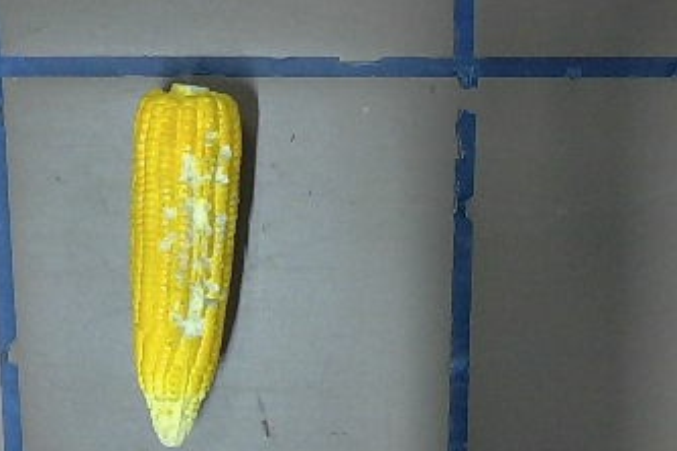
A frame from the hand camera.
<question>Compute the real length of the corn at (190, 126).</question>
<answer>~185 mm</answer>
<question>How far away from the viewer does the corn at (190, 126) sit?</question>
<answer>~437 mm</answer>
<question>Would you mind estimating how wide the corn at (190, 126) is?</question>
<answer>~47 mm</answer>
